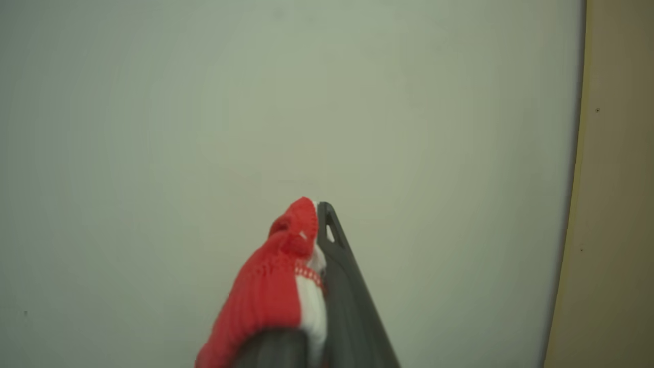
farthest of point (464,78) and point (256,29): point (464,78)
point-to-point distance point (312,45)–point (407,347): 0.656 m
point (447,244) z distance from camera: 0.528 m
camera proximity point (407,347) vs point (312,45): point (312,45)
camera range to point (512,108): 0.501 m
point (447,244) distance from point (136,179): 0.601 m
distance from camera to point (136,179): 0.387 m
